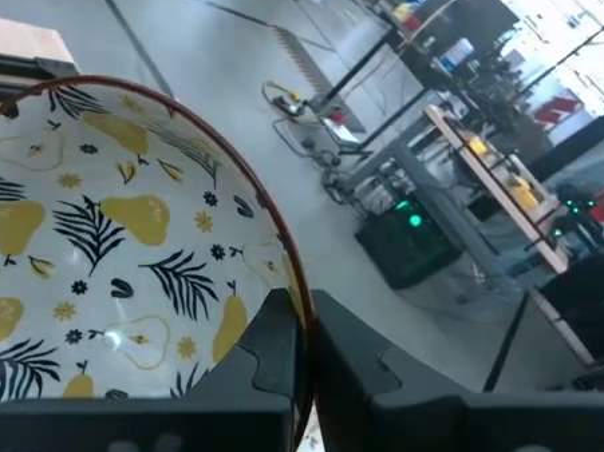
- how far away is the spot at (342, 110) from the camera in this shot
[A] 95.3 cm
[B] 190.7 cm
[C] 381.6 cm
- [C] 381.6 cm
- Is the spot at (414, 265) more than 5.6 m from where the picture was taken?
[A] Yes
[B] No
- [B] No
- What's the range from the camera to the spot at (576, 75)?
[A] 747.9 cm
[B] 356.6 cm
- [B] 356.6 cm
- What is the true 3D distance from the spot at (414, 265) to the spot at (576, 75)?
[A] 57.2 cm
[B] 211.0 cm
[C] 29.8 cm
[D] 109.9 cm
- [B] 211.0 cm
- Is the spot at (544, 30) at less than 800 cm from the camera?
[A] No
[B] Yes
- [B] Yes
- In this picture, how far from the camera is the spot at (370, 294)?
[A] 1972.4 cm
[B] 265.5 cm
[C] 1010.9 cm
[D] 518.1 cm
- [B] 265.5 cm
